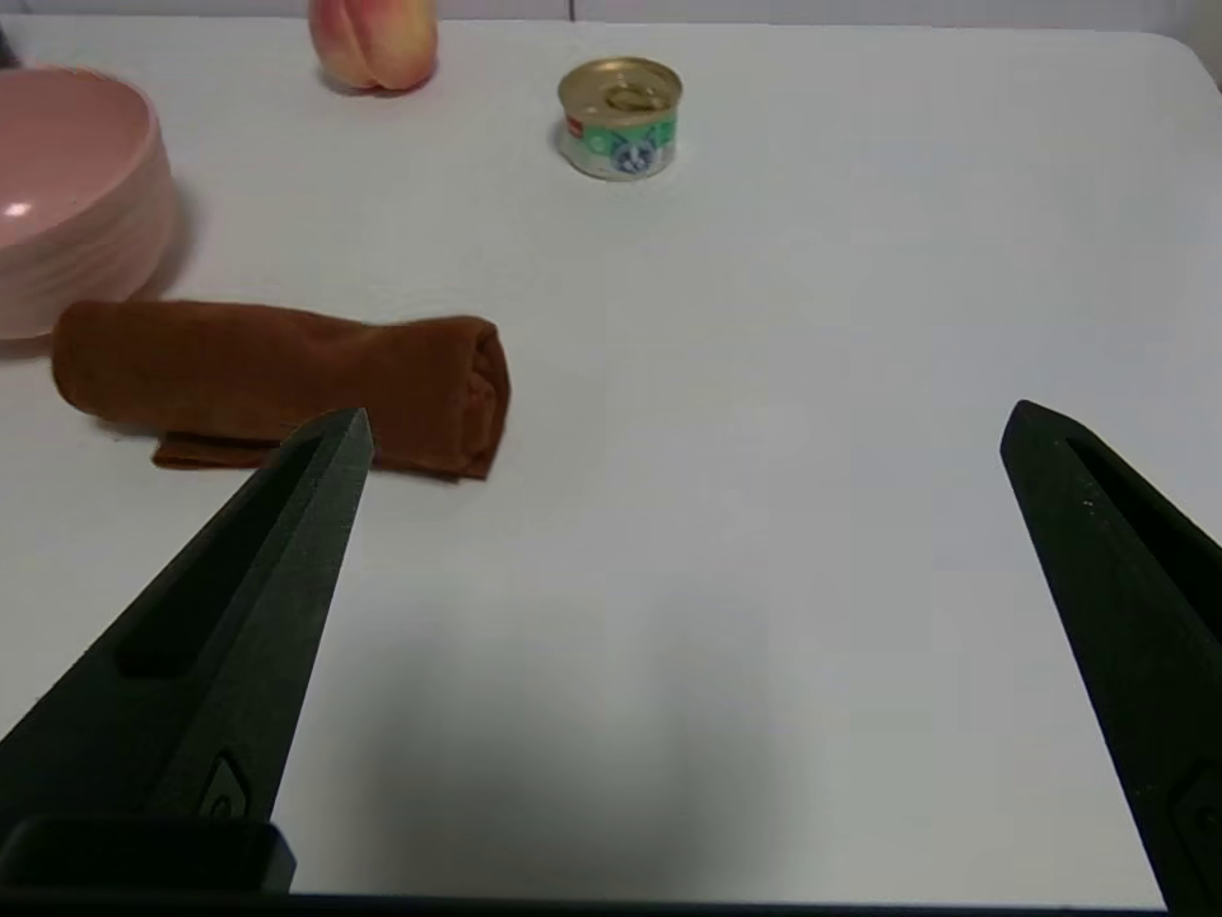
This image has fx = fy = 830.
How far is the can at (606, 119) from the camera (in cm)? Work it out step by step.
Actual size ≈ 5.9 cm
Opposite edges: (565, 119), (676, 119)
Size in pixels = 676 − 565 = 111 px
Depth = focal length × actual size / size in pixels = 830 × 5.9 / 111 = 44.1 cm
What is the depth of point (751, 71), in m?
0.523
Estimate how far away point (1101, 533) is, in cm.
9.2
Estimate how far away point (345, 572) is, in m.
0.311
